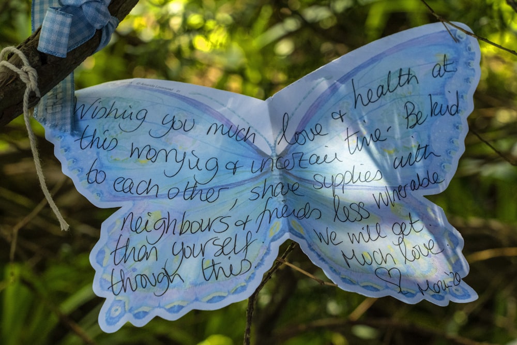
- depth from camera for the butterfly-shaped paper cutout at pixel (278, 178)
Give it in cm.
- 42.4 centimetres.
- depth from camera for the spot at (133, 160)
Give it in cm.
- 42.8 centimetres.
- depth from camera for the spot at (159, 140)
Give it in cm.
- 43.3 centimetres.
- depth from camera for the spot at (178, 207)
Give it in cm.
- 41.6 centimetres.
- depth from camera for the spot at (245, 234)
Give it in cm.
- 40.7 centimetres.
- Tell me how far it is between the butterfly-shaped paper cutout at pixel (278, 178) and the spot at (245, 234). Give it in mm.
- 41 millimetres.
